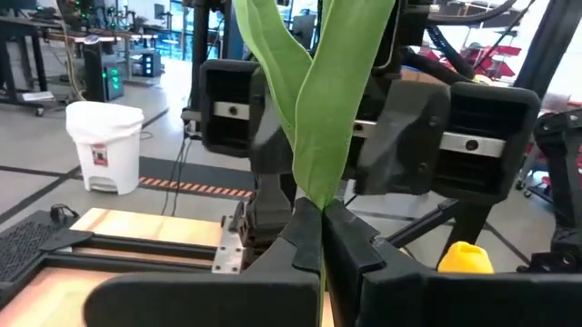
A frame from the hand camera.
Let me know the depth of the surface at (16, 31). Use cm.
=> The camera is 320.7 cm from the surface at (16, 31).
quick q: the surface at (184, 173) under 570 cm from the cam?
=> Yep
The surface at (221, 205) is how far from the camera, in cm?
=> About 223.3 cm from the camera.
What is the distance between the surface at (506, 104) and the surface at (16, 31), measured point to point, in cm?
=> 461.6 cm or so.
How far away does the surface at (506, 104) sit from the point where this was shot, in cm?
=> Looks like 15.0 cm.
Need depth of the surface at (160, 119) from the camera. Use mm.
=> Roughly 3814 mm.
